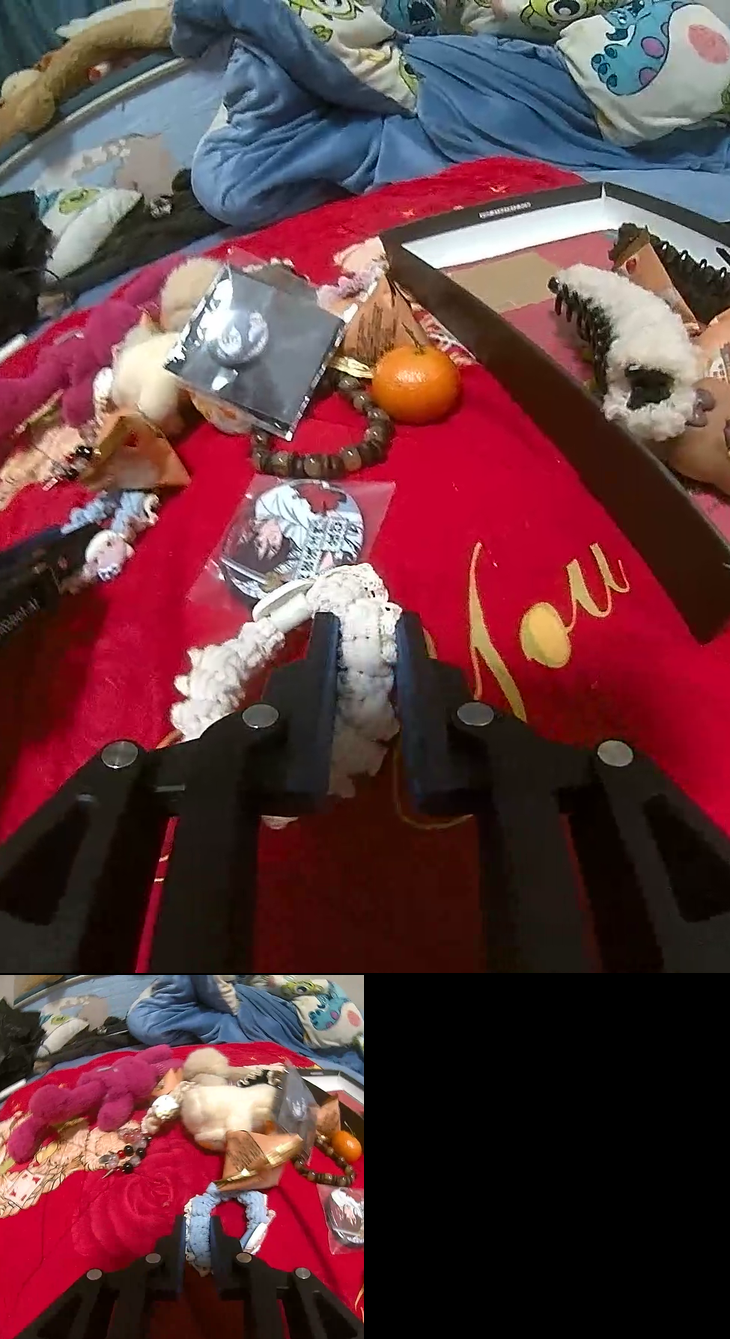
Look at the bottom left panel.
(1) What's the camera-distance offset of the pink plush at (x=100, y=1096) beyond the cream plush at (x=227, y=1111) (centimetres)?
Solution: About 4.9 cm
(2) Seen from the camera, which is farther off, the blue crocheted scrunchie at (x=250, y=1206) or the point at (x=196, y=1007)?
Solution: The point at (x=196, y=1007)
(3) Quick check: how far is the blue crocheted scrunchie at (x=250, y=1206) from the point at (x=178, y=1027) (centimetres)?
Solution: About 63.5 cm
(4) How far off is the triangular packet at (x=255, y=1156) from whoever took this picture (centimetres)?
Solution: About 10.8 cm
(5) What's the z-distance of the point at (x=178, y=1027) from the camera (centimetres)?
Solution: About 54.4 cm
